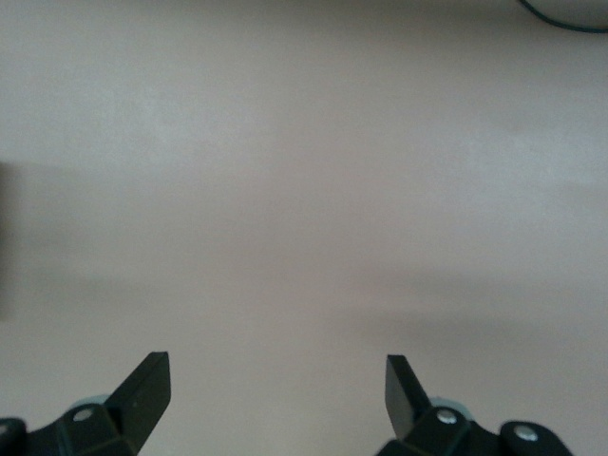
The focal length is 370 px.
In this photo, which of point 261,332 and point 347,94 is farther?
point 261,332

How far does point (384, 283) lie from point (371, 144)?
21.3 cm

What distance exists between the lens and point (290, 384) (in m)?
0.591

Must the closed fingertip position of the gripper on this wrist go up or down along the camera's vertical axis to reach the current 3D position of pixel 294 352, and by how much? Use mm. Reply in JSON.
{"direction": "down", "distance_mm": 137}

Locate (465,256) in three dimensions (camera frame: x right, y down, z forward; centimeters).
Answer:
(24.6, 4.1, 56.6)

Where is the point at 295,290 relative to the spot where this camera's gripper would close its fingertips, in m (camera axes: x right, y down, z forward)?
(-0.006, 0.035, 0.411)

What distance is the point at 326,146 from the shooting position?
0.551m

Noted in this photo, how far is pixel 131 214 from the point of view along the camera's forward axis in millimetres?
564

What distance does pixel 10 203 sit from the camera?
564 millimetres

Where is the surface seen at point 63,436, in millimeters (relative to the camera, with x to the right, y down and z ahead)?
(-65, 55, 97)

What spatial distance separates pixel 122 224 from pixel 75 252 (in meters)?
0.088

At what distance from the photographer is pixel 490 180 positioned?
0.553m

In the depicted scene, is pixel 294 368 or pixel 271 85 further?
pixel 294 368

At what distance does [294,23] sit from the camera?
53.2 cm

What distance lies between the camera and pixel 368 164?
1.814 feet

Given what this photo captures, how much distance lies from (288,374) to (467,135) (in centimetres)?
46.4

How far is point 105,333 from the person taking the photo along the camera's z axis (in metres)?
0.585

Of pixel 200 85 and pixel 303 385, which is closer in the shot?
pixel 200 85

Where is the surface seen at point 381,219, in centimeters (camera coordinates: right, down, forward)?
(11.4, -1.5, 56.2)

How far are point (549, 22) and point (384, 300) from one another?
475mm

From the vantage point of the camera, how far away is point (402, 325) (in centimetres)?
57.9

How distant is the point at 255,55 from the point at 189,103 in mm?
120

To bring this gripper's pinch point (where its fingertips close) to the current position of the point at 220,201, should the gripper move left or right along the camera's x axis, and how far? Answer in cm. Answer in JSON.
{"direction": "left", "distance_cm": 11.9}

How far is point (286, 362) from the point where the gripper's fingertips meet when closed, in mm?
451

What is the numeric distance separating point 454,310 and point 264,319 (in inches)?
11.78
